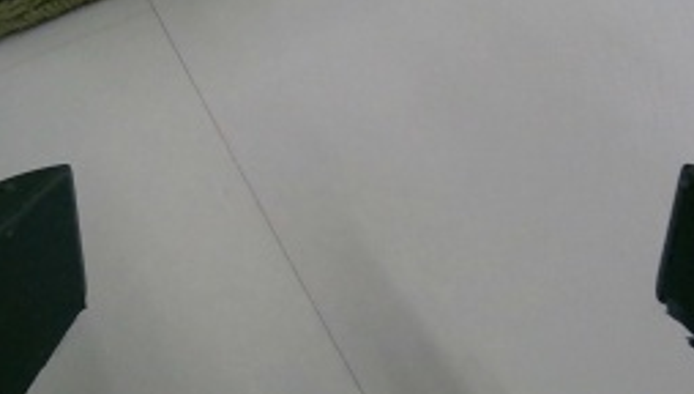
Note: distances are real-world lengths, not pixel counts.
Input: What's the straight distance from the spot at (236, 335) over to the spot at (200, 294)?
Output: Roughly 0.7 inches.
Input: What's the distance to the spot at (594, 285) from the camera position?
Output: Roughly 7.4 inches.
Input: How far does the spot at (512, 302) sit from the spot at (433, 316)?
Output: That's roughly 1.0 inches.
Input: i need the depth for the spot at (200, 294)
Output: 7.3 inches.
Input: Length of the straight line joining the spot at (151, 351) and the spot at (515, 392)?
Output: I get 4.2 inches.
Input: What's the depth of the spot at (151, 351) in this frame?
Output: I'd estimate 7.0 inches.
